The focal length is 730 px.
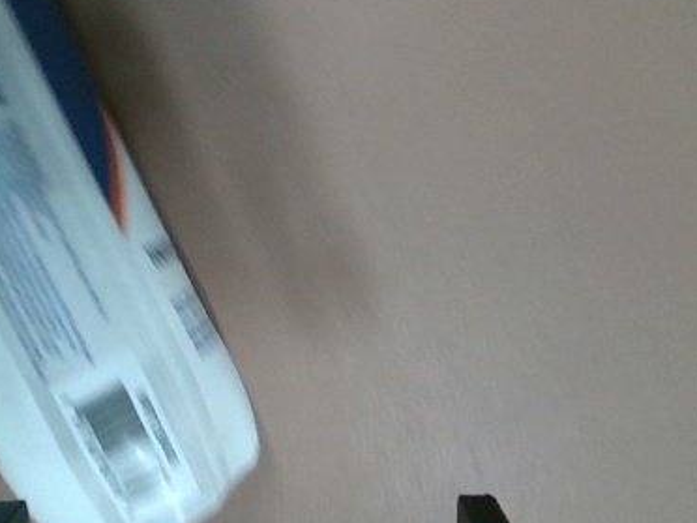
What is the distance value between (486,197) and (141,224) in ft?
0.391

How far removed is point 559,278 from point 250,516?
13.9cm

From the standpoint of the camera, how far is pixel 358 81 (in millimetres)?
250

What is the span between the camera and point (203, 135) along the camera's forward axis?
0.243 m

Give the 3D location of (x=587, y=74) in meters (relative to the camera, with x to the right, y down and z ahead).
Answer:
(0.083, -0.065, 0.257)

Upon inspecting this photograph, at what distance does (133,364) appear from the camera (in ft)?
0.638

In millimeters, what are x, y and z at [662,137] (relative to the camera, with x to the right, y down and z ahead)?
(110, -44, 262)

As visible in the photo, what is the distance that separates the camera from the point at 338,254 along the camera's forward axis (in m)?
0.253

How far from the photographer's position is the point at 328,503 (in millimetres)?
262

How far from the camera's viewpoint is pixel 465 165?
255 mm

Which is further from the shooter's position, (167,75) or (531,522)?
(531,522)

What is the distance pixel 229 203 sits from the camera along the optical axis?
0.246 meters

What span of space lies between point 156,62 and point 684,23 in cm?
18.3

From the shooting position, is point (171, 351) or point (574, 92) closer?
point (171, 351)

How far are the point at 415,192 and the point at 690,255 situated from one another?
102 millimetres

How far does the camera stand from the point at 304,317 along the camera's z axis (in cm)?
25.4

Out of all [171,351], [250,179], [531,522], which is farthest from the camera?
[531,522]

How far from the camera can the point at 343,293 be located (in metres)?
0.255

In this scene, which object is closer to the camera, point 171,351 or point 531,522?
point 171,351

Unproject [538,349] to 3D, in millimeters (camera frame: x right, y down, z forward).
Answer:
(67, 31, 264)

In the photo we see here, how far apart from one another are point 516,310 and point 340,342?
0.208 ft

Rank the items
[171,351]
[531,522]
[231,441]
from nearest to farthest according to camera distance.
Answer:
1. [171,351]
2. [231,441]
3. [531,522]

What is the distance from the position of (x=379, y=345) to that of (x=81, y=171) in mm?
119
